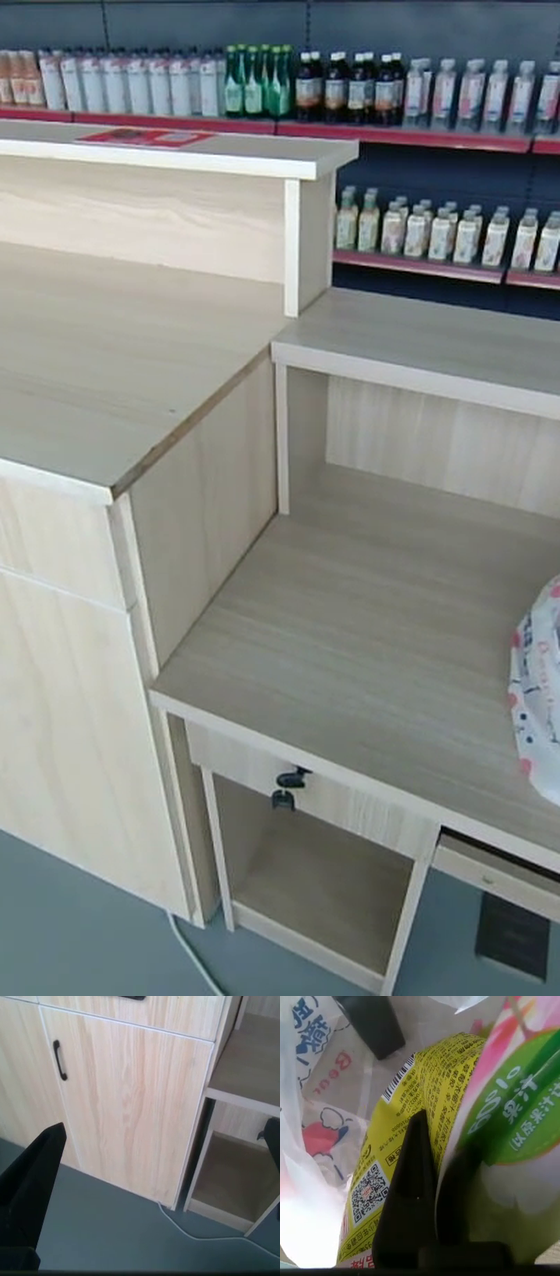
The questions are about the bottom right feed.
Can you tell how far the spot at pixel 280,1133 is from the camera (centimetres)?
~19.6 cm.
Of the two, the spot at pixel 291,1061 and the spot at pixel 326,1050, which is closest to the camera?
The spot at pixel 291,1061.
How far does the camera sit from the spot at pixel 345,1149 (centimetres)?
~25.7 cm.
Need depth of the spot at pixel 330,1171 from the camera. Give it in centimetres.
~25.4 cm.
